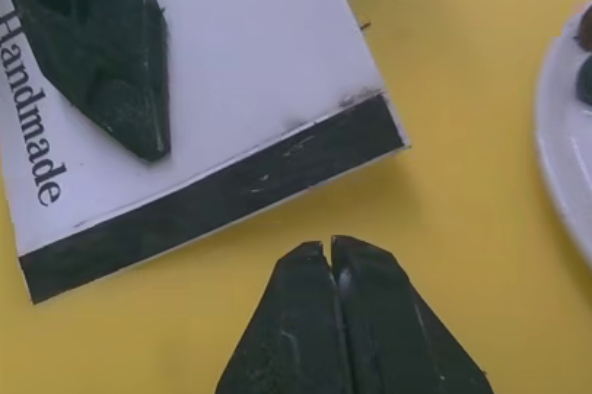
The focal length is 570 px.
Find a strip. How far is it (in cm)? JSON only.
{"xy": [216, 200], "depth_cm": 11.4}
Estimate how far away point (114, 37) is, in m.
0.111
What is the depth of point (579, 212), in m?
0.108
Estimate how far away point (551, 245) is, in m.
0.114
